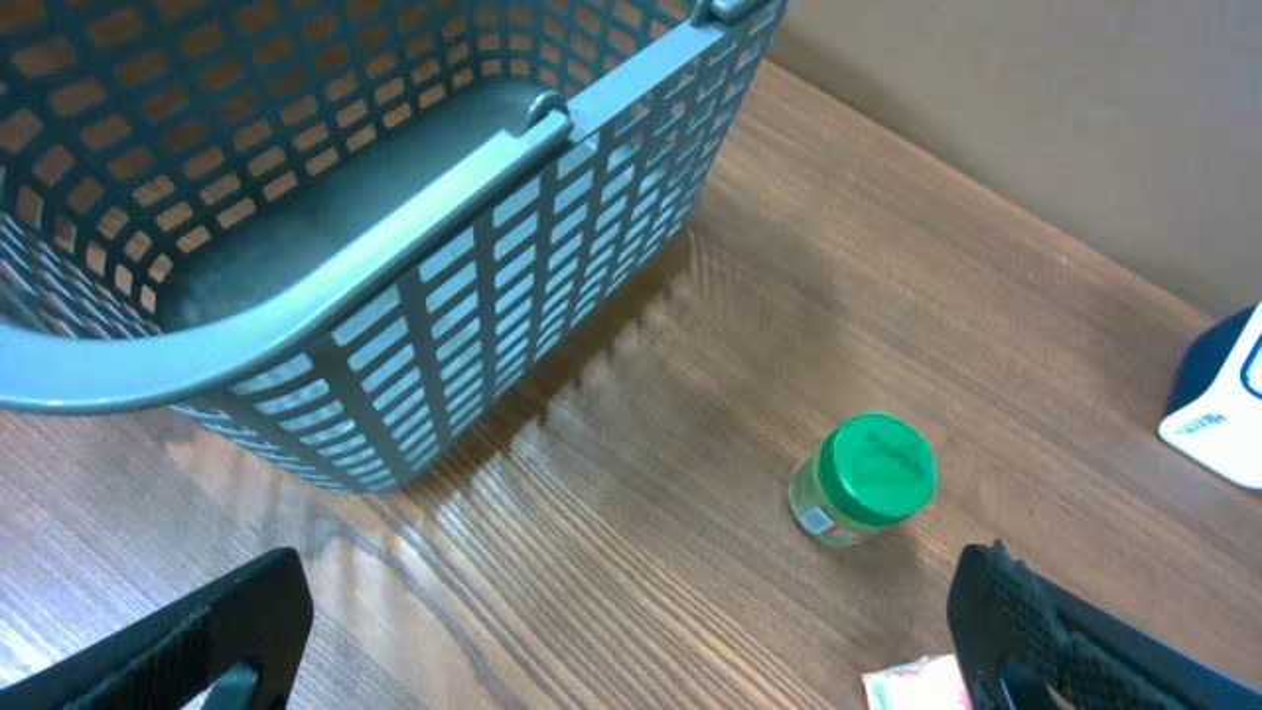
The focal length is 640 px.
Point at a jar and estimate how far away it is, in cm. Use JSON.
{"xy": [864, 482], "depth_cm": 37.4}
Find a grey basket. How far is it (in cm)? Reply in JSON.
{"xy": [340, 190], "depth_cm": 50.6}
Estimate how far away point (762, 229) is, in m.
0.572
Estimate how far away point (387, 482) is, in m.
0.374
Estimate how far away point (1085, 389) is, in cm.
53.1
